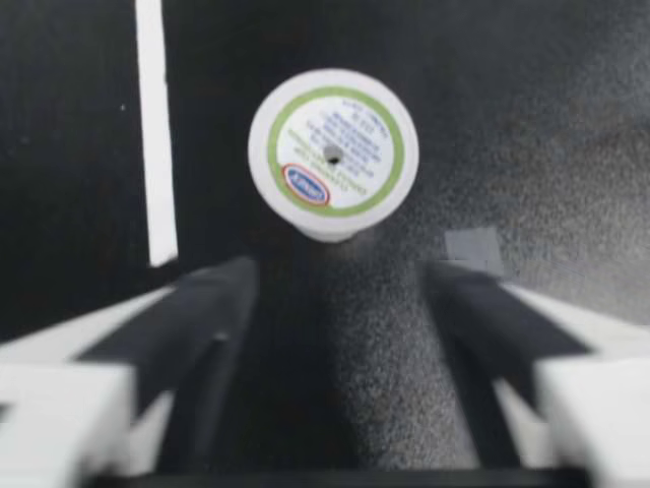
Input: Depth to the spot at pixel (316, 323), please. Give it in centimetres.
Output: 21.1 cm.
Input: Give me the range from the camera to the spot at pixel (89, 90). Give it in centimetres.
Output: 22.4 cm.
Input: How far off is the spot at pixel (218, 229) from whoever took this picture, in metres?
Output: 0.214 m.
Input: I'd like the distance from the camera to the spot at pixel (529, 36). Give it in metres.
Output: 0.241 m.
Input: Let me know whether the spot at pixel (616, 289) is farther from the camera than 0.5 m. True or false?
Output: False.
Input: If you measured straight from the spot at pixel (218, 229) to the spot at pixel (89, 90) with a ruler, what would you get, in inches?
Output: 2.7 in.
